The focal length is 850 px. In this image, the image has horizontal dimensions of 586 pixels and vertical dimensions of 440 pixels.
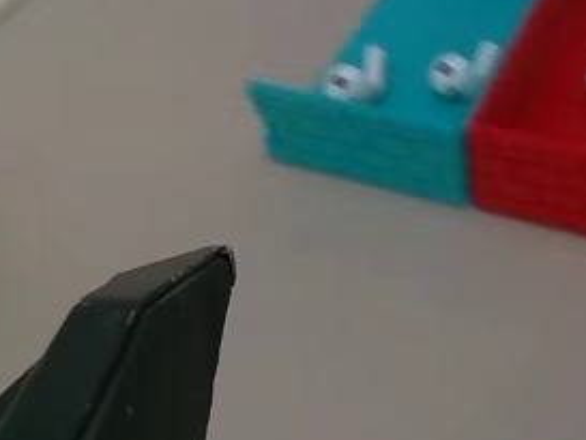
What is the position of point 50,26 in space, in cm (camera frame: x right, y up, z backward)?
(-9.6, 7.8, -36.1)

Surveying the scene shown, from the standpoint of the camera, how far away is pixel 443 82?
0.283 m

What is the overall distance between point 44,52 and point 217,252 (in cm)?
27.3

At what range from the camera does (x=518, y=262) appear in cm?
24.0

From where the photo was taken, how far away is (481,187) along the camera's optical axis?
249mm

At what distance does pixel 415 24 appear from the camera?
317mm

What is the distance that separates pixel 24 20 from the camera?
1.204 feet

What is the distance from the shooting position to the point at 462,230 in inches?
9.93

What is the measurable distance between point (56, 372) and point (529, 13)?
0.230m

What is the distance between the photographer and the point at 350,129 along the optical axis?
10.24 inches

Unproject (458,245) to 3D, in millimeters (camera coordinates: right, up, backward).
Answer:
(49, -8, -249)

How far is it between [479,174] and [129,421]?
0.620 ft

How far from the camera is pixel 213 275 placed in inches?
3.82

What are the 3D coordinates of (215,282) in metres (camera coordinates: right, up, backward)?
(-0.008, -0.007, -0.098)

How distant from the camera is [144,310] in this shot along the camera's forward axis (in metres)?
0.078
